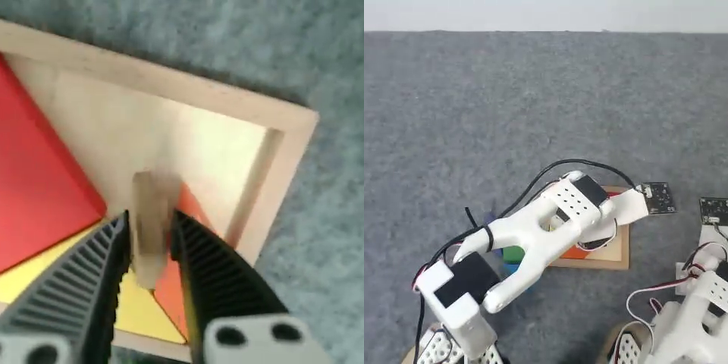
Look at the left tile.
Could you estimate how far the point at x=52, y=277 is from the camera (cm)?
9.0 cm.
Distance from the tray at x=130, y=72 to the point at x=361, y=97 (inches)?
3.1 in.
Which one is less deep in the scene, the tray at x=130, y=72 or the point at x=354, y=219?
The tray at x=130, y=72.
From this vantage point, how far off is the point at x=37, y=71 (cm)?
11.4 cm.
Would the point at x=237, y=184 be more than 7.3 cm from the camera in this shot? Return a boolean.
True
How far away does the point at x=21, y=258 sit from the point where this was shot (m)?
0.136 m.
